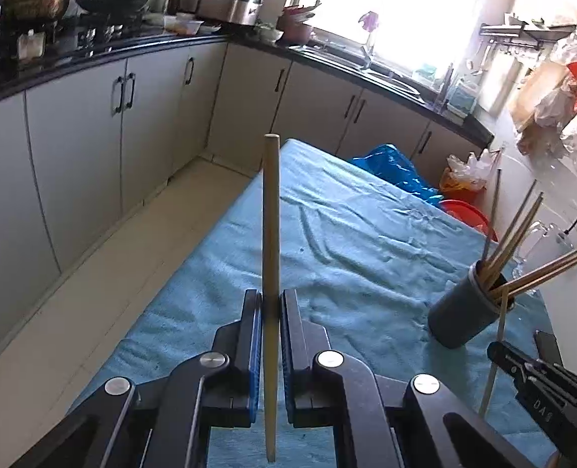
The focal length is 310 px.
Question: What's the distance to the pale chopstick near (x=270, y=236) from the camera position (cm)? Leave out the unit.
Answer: 10.8

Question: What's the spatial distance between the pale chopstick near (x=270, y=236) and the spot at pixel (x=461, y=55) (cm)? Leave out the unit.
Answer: 206.6

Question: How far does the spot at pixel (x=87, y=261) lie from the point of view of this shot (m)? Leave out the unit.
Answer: 1.039

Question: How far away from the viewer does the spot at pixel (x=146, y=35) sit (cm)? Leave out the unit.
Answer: 89.5

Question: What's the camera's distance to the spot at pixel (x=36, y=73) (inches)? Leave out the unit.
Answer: 18.5

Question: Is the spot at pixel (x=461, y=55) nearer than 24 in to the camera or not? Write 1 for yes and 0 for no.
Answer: 0

